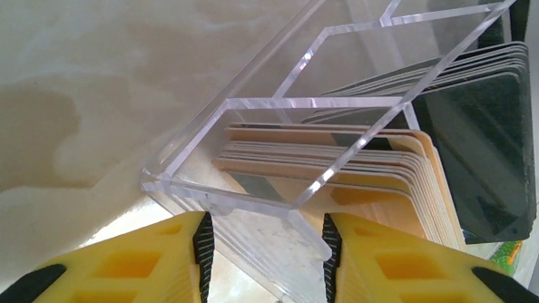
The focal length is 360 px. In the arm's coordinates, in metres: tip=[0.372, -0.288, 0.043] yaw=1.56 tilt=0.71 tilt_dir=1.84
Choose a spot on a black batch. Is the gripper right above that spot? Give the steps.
Black batch: pixel (484, 151)
Spot straight below the gripper: (214, 189)
Gap right in the picture ≈ 0.047 m
Gap up in the picture ≈ 0.021 m
Picture right, in the arm's axes = (cos(yaw), sin(yaw)) = (cos(1.56), sin(1.56)) = (0.011, 1.000)
Picture up, in the arm's axes = (-sin(yaw), cos(yaw)) = (-1.000, 0.011)
Move = gap right × picture right + gap up × picture up = 0.047 × (0.011, 1.000) + 0.021 × (-1.000, 0.011) = (-0.020, 0.047) m
New position = tip + move = (0.372, -0.288) + (-0.020, 0.047) = (0.352, -0.241) m
Distance to move = √((-0.020)² + 0.047²) = 0.051 m
Lined up (within 0.02 m)? 0.051 ≥ 0.02, so no
